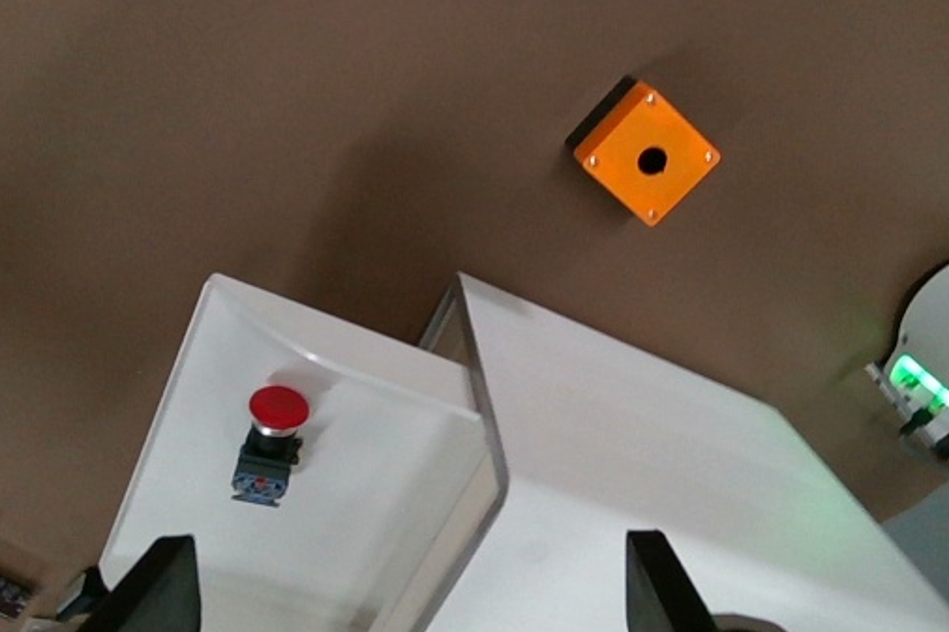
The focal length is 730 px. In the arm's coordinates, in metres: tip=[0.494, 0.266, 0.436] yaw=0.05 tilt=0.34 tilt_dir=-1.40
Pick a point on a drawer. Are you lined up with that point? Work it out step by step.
Drawer: pixel (173, 447)
Going straight down, the gripper lands at: (413, 105)
Offset right in the picture ≈ -0.177 m
Offset up in the picture ≈ -0.201 m
Picture right, in the arm's axes = (cos(yaw), sin(yaw)) = (cos(0.05), sin(0.05)) = (0.999, 0.050)
Picture up, in the arm's axes = (-sin(yaw), cos(yaw)) = (-0.050, 0.999)
Move = offset right × picture right + offset up × picture up = -0.177 × (0.999, 0.050) + (-0.201) × (-0.050, 0.999) = (-0.167, -0.210) m
Target = tip + move = (0.494, 0.266) + (-0.167, -0.210) = (0.327, 0.056) m
Distance to move = √((-0.167)² + (-0.210)²) = 0.268 m
Lined up (within 0.02 m)? 0.268 ≥ 0.02, so no
